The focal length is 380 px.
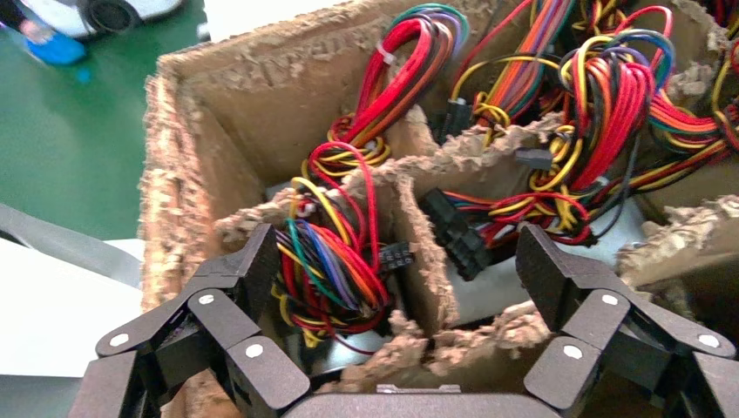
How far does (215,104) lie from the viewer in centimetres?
21.0

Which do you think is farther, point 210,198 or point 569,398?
point 210,198

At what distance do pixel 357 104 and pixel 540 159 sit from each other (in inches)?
4.30

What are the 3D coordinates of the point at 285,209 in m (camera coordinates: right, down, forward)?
(-0.040, -0.002, 0.178)

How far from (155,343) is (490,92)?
21.4cm

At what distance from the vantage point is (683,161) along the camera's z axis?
196 mm

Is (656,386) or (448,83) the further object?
(448,83)

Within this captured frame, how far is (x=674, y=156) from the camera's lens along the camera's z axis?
0.202 m

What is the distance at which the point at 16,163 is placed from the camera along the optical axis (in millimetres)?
1369

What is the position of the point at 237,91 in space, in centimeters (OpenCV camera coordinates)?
(-7.3, -6.7, 20.7)

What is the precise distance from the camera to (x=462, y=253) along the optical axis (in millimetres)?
194

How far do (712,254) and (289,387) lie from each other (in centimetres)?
19.3

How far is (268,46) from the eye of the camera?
7.53 inches

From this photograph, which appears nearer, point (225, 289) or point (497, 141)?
point (225, 289)

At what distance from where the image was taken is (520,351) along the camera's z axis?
0.143 metres

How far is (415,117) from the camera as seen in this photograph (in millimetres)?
193

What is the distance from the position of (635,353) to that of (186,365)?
0.110m

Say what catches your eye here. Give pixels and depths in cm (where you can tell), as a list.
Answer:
- torn cardboard box (219, 131): 21.9 cm
- cardboard divider (417, 252): 16.3 cm
- power supply (514, 284)
